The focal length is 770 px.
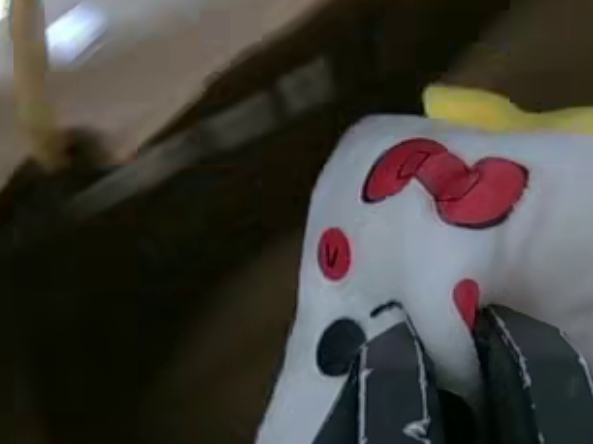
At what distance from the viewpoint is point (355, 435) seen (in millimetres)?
69

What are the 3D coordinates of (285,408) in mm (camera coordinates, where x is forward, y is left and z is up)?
(116, 1, -28)

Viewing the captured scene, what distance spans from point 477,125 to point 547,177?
0.028 m

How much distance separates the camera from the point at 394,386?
0.073 m

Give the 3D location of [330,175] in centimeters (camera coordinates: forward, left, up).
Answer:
(13.0, -0.6, 0.8)

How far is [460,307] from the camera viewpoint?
8.9 centimetres

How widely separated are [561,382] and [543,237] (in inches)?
1.08

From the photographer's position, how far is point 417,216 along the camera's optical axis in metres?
0.101

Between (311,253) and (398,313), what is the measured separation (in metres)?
0.032

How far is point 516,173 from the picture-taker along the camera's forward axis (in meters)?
0.098

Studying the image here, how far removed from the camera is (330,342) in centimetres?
11.2

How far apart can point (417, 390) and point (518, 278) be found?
2.7cm

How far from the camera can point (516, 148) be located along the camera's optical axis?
0.336 feet

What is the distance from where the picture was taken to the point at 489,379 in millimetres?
78

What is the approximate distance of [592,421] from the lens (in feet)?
0.217

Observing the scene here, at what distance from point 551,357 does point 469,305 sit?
0.017 m

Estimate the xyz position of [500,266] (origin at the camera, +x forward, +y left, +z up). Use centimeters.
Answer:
(9.1, -2.5, -0.5)
